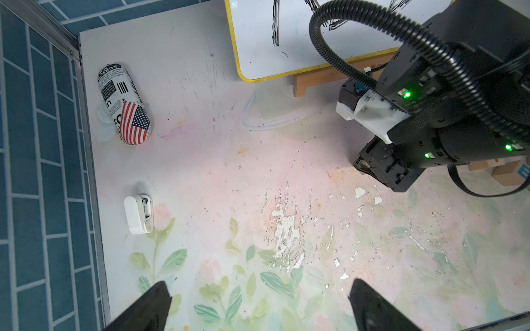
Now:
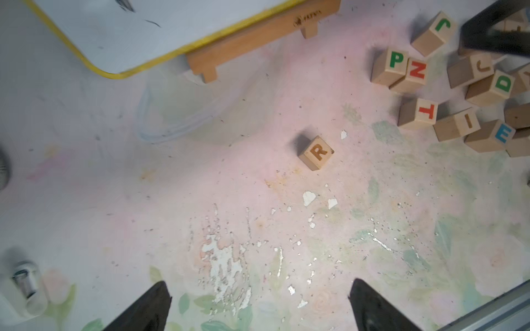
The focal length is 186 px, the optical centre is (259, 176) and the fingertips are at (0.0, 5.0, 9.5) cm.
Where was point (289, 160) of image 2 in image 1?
[348, 162]
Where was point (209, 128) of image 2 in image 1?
[292, 128]
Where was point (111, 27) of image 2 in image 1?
[262, 52]
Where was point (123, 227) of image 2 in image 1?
[217, 184]
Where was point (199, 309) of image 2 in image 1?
[261, 260]
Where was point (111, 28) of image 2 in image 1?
[262, 52]
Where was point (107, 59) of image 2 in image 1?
[249, 69]
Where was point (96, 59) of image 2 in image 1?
[244, 68]
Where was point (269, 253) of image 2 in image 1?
[323, 228]
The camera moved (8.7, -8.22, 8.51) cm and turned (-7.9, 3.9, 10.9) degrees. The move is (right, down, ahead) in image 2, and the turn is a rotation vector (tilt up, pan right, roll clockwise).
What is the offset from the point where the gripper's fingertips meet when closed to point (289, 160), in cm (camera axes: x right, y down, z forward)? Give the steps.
Match in image 1: (348, 162)
Lens distortion: small
Corrected for the turn = (348, 162) rotated by (7.9, -3.9, -10.9) degrees = (328, 121)
Shift in x = 328 - 289 = 39 px
Pixels from centre = 328 - 259 = 69 px
Depth = (focal length · move right - pixels from centre · move ahead) / shift = (186 · 8.7 - 69 · 8.51) / 39 = (1618.2 - 587.19) / 39 = 1031.01 / 39 = 26.4 cm
Right of the camera ≈ 4.3 cm
Down from the camera ≈ -2.1 cm
Offset = (right, down, depth) - fingertips = (4.3, -2.1, 26.4) - (0.0, 5.0, 9.5) = (4.3, -7.1, 16.9) cm
Is that point where the fingertips would close? no
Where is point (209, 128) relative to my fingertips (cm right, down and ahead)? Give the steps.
Match in image 1: (292, 128)
Lens distortion: small
Corrected for the turn = (292, 128) rotated by (7.9, -3.9, -10.9) degrees = (268, 96)
Shift in x = 268 - 209 = 59 px
Pixels from centre = 268 - 259 = 9 px
Depth = (focal length · move right - pixels from centre · move ahead) / shift = (186 · 8.7 - 9 · 8.51) / 59 = (1618.2 - 76.59) / 59 = 1541.61 / 59 = 26.1 cm
Right of the camera ≈ -6.9 cm
Down from the camera ≈ -6.3 cm
Offset = (right, down, depth) - fingertips = (-6.9, -6.3, 26.1) - (0.0, 5.0, 9.5) = (-6.9, -11.3, 16.6) cm
Is that point where the fingertips would close? no
